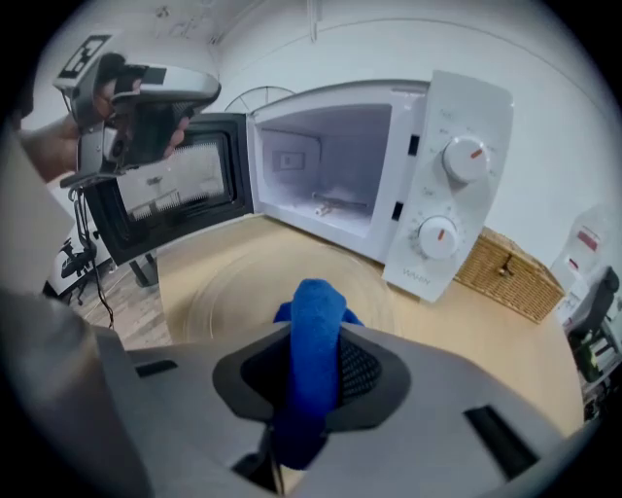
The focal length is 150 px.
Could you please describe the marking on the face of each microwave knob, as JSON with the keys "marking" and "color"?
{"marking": "short line", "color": "orange-red"}
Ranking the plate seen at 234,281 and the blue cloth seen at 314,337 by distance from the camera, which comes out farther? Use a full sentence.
Out of the plate seen at 234,281 and the blue cloth seen at 314,337, the one further from the camera is the plate.
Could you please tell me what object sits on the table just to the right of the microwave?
It is a wicker basket.
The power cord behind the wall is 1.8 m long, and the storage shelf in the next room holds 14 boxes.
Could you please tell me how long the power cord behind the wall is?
The power cord behind the wall is 1.8 m long.
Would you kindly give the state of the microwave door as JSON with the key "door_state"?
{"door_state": "open"}
